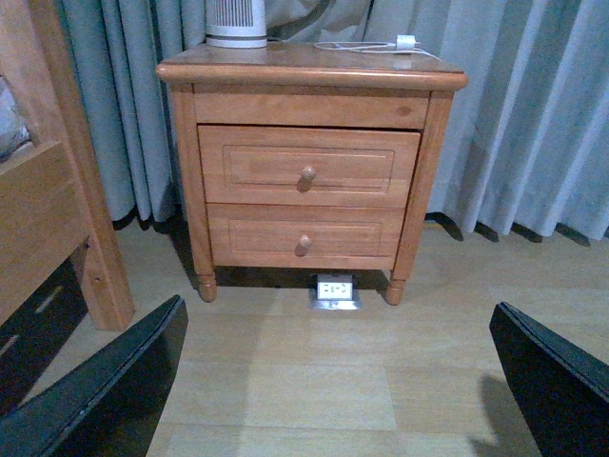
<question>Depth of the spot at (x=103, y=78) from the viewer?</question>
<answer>88.6cm</answer>
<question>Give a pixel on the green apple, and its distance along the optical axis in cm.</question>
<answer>not in view</answer>
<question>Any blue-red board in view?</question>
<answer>no</answer>
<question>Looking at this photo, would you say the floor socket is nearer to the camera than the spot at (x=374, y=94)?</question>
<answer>no</answer>
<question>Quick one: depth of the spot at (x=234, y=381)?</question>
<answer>66.7cm</answer>
